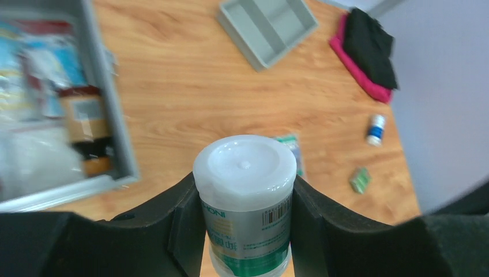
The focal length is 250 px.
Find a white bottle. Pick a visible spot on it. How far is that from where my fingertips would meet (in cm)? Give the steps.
Where the fingertips would meet: pixel (247, 172), depth ≈ 14.9 cm
White bottle: pixel (245, 165), depth ≈ 10.5 cm
Forward = object depth − fingertip depth = 10.5 − 14.9 = -4.4 cm
Right of the fingertips ≈ -0.1 cm
Down from the fingertips ≈ -0.8 cm
Straight-line distance = √(forward² + right² + down²) = √((-4.4)² + (-0.1)² + (-0.8)²) = 4.5 cm
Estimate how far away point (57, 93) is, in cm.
27.1
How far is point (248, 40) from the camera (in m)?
0.466
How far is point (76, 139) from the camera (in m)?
0.268
